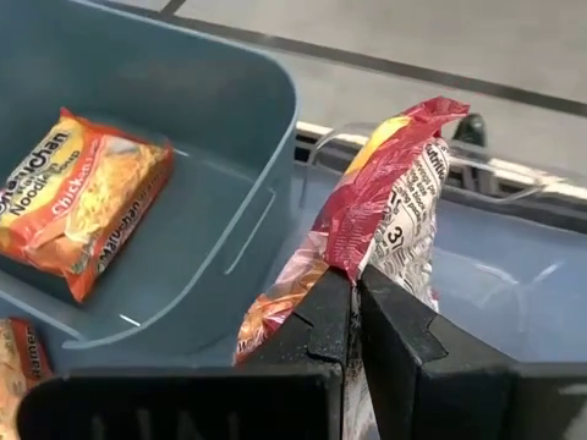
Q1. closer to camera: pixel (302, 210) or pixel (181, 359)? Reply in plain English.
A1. Pixel (181, 359), I think.

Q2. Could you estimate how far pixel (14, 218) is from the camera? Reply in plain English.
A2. 30.1 cm from the camera.

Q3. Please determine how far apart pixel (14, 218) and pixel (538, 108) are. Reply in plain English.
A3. Straight line: 162.9 cm.

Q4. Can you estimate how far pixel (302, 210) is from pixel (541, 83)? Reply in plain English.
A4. Somewhere around 155.9 cm.

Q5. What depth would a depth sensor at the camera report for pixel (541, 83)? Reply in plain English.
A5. It's 145.3 cm away.

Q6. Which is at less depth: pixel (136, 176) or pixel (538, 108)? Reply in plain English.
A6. Pixel (136, 176).

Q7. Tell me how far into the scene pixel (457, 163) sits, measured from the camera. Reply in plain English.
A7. 30.0 cm from the camera.

